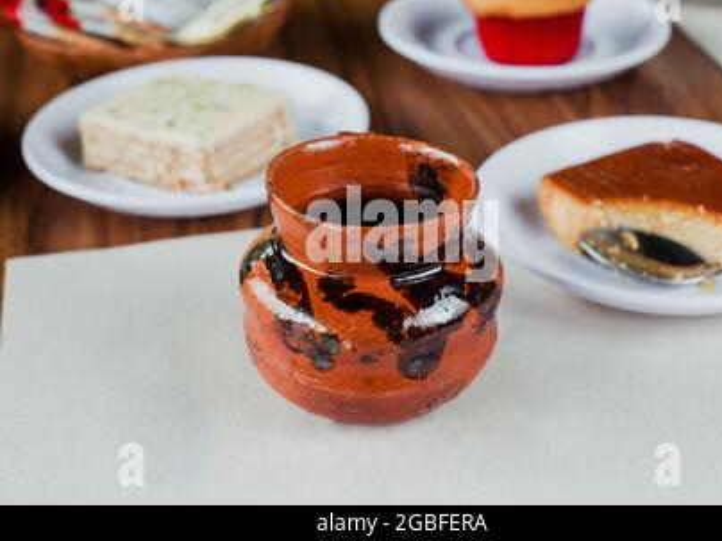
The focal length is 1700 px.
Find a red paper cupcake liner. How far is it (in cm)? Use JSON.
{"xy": [531, 38], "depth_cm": 92.3}
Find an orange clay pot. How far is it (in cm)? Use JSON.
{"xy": [361, 299], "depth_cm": 62.2}
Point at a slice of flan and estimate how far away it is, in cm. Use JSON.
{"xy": [669, 202], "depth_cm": 73.5}
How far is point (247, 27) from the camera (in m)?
0.926
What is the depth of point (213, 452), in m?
0.650
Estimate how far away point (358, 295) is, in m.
0.622
